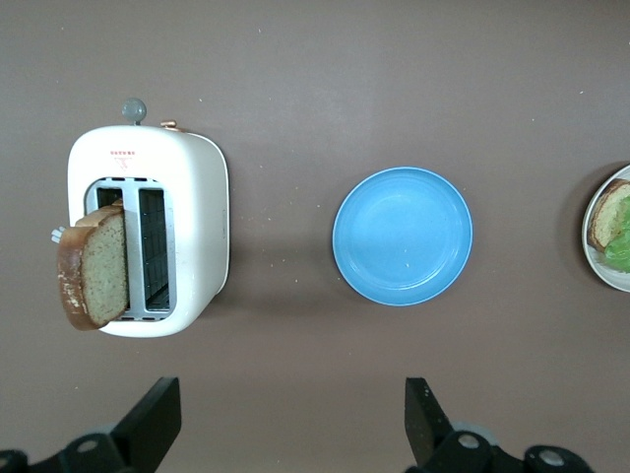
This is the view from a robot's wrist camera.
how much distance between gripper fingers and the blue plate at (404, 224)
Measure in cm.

41.7cm

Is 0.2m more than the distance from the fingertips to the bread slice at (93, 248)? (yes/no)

No

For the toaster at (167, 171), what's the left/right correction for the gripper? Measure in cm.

Left 13.9cm

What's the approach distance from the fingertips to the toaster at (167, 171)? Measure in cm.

22.3cm

